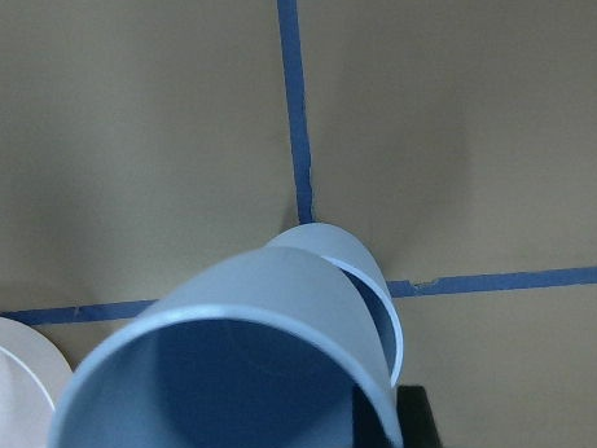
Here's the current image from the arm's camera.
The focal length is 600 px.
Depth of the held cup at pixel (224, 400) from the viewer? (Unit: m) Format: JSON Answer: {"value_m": 0.203}
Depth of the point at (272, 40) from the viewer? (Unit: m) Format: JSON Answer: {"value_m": 0.310}
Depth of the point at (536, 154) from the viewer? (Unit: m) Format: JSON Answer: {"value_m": 0.308}
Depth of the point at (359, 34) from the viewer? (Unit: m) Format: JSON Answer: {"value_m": 0.304}
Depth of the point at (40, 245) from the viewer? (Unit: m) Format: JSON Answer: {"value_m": 0.351}
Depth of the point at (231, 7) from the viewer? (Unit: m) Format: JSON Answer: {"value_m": 0.309}
